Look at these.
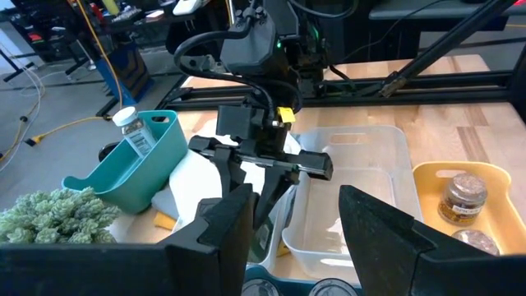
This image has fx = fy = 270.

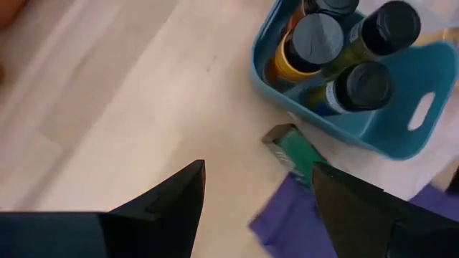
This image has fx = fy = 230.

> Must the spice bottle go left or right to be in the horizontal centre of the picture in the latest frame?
left
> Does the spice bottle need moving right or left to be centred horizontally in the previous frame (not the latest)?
right
